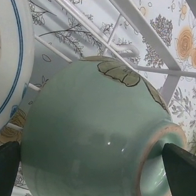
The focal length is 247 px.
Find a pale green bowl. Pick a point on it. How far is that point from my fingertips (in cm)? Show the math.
Where the fingertips would meet: at (90, 149), depth ≈ 14.9 cm
Pale green bowl: at (92, 136), depth ≈ 11.8 cm
Forward = object depth - fingertip depth = 11.8 - 14.9 = -3.1 cm
Right of the fingertips ≈ 0.1 cm
Down from the fingertips ≈ -1.0 cm
Distance = √(forward² + right² + down²) = √((-3.1)² + 0.1² + (-1.0)²) = 3.3 cm
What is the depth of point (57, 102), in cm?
12.6
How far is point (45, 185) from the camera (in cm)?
13.2
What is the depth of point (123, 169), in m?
0.118
